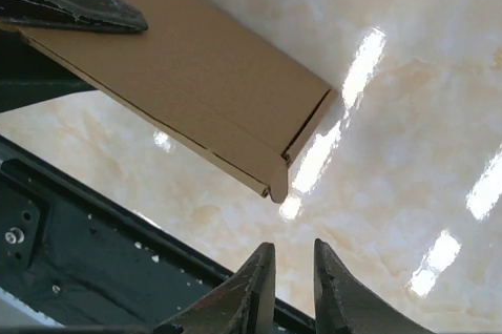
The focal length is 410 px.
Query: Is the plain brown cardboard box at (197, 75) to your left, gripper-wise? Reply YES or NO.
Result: YES
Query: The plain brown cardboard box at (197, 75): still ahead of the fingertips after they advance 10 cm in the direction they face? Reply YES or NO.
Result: NO
